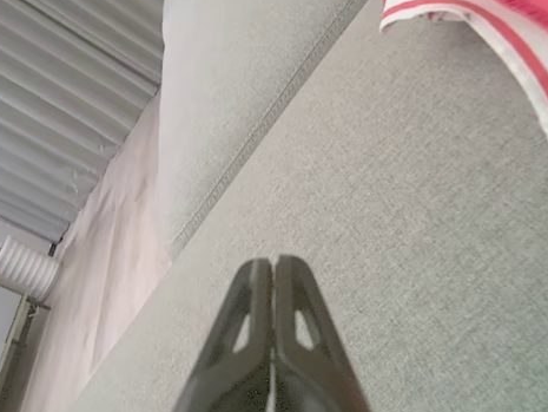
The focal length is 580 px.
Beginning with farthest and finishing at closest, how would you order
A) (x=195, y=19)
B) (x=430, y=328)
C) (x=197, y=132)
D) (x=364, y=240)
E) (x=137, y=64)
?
(x=137, y=64), (x=195, y=19), (x=197, y=132), (x=364, y=240), (x=430, y=328)

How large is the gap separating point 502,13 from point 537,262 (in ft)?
0.27

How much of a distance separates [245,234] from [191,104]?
0.46m

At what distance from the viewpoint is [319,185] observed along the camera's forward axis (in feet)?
1.01

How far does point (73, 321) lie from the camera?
8.315ft

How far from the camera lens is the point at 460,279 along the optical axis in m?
0.20

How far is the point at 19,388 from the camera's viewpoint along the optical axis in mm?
2790

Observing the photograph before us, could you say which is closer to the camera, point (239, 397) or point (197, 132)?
point (239, 397)

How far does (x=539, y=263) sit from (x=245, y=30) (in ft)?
1.98

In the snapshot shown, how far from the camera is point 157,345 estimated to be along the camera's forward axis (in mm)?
392

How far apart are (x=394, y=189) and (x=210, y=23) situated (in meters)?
0.78

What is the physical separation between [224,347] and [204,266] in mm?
316

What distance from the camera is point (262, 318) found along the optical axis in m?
0.09

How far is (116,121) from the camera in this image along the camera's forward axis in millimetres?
3880

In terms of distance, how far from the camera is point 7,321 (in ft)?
9.54

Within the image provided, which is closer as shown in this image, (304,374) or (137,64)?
(304,374)

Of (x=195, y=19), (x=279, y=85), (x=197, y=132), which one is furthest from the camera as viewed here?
(x=195, y=19)

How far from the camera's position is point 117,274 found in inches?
89.38

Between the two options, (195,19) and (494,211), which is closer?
(494,211)

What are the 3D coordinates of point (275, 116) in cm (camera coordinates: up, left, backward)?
(9.4, -0.1, -61.8)

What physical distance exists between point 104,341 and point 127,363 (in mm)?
1646

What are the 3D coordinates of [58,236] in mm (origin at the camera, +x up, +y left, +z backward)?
(-225, 1571, -4199)

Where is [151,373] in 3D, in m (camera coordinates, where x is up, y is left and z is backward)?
(-0.109, 0.080, -0.373)
